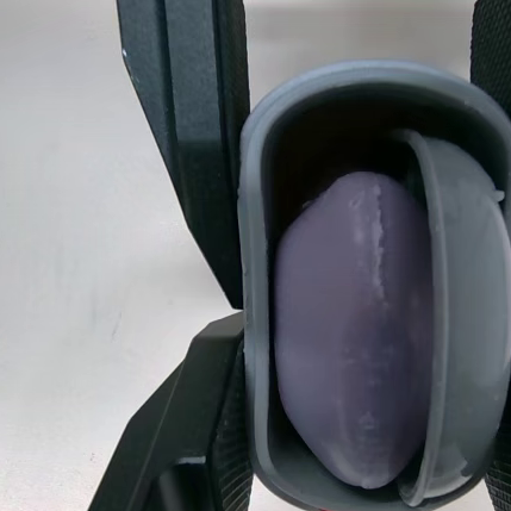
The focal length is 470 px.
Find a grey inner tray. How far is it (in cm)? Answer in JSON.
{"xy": [461, 310], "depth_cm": 5.5}
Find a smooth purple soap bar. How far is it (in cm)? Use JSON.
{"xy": [342, 346], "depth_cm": 5.7}
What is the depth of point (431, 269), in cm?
5.9
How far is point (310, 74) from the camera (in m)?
0.06
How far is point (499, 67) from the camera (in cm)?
7.5
